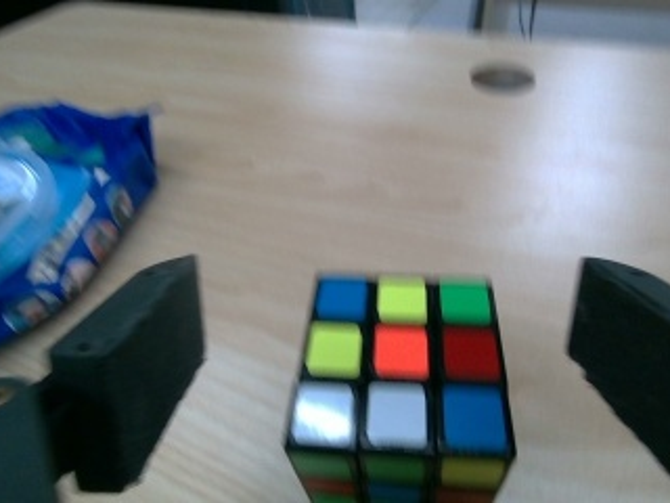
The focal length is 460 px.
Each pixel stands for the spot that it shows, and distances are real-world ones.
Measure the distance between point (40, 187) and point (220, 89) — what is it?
17.9cm

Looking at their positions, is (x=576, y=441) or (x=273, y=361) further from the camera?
(x=273, y=361)

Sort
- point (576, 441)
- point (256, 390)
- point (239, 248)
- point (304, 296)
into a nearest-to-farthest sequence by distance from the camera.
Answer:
point (576, 441) → point (256, 390) → point (304, 296) → point (239, 248)

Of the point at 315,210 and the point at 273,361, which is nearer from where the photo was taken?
the point at 273,361

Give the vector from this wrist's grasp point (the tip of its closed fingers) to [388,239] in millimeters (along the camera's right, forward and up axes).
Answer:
(16, 126, 13)

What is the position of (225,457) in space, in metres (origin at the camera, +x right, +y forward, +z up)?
(-0.040, 0.166, -0.075)

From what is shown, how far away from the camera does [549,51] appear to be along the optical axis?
38.1cm

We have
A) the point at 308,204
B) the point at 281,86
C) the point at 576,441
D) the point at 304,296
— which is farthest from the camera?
the point at 281,86

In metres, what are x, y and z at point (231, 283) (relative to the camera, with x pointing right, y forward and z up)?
(-0.051, 0.226, -0.016)

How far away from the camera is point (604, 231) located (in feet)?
0.75

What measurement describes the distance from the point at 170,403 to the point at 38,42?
1.838 feet

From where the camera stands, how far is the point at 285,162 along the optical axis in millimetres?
296

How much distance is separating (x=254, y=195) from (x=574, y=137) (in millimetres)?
207

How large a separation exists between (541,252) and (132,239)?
217 mm

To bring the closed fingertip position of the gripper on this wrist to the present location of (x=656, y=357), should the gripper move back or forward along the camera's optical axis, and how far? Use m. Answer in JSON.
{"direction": "back", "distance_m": 0.042}

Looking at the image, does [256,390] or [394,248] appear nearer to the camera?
[256,390]

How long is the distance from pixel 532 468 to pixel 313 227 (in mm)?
152

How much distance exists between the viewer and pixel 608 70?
1.144ft

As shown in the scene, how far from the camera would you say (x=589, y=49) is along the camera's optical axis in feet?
1.24

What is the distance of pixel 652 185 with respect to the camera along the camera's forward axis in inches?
9.80

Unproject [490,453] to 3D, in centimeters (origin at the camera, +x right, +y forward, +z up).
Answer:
(3.3, 9.5, -4.3)

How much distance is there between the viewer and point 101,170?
0.26 metres

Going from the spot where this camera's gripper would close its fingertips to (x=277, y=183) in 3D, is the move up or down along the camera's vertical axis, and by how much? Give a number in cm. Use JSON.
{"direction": "up", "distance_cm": 4.8}

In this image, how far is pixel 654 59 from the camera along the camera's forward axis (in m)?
0.35

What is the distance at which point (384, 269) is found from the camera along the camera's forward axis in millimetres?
223

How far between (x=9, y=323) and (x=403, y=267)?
0.18 meters

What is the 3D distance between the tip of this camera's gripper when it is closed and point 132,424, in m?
0.06
